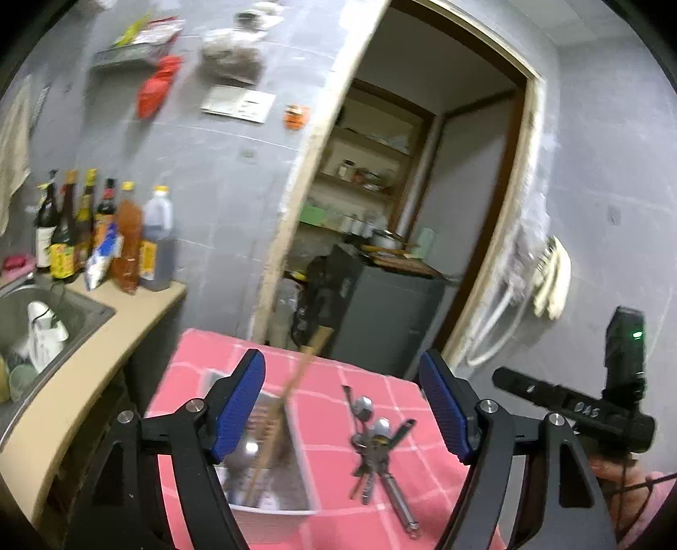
depth from camera for point [459, 275]
A. 2351 mm B. 595 mm C. 1183 mm
Answer: C
The pink checked cloth near [339, 474] — depth?
A. 603 mm B. 410 mm C. 279 mm D. 189 mm
Answer: C
Which one is less deep in the scene, point [533, 370] or point [325, 429]?
A. point [533, 370] B. point [325, 429]
Answer: B
I want to know how far point [352, 455] is from the camera.
A. 30 mm B. 145 mm C. 66 mm D. 317 mm
Answer: D
